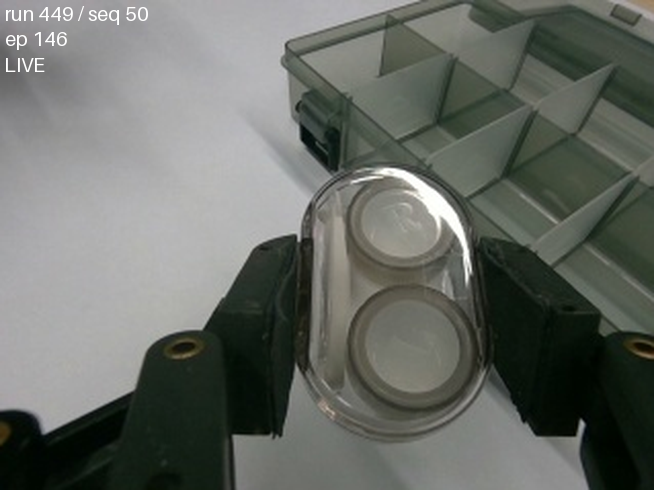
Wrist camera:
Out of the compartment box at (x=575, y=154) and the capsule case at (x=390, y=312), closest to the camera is the capsule case.
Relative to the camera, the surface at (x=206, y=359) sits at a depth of 6.4 centimeters.
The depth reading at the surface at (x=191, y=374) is 6.1 centimeters.
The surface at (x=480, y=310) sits 8.0 centimeters from the camera.
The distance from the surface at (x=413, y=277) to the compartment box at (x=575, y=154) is 13.6 centimeters.
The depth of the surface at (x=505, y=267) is 8.1 centimeters.
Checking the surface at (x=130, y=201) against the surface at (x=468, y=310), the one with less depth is the surface at (x=468, y=310).
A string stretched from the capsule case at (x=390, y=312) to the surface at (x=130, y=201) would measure 16.3 centimeters.
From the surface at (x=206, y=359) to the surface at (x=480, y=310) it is 4.8 centimeters.
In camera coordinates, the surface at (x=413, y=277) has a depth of 8.3 centimeters.
